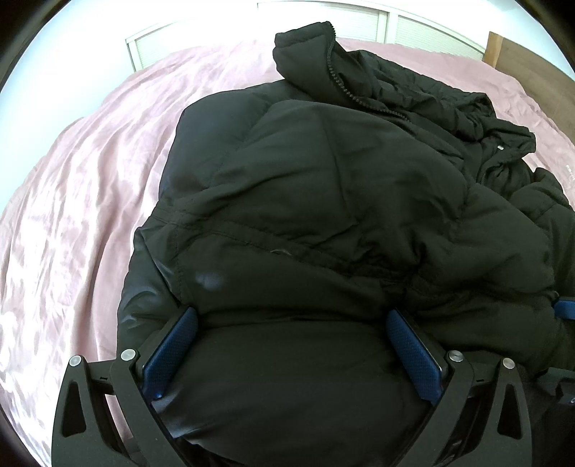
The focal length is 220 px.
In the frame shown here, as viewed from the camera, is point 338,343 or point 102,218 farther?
point 102,218

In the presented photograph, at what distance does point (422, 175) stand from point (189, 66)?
2.462ft

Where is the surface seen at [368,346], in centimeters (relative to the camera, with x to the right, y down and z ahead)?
(3.3, 4.3, 8.2)

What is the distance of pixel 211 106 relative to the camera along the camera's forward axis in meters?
0.12

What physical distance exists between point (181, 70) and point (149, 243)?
0.67 metres

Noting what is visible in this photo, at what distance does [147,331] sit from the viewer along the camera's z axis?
84 mm

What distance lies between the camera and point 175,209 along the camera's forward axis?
0.10 m

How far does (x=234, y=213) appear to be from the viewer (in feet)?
0.30

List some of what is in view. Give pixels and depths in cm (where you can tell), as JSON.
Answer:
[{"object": "black puffer jacket", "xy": [323, 187], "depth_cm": 8.8}, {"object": "pink bedsheet", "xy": [72, 215]}]

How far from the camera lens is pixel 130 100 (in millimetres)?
348

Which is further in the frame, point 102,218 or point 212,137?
point 102,218

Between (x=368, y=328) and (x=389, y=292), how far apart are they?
0.02 m

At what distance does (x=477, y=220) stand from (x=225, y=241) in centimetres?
12.5

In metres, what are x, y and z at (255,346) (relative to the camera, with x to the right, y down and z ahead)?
(-0.014, 0.041, 0.081)

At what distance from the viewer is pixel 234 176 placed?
0.09m

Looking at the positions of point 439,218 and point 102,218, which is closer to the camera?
point 439,218

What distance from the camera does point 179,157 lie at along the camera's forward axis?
0.11m

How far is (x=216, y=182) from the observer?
0.10 meters
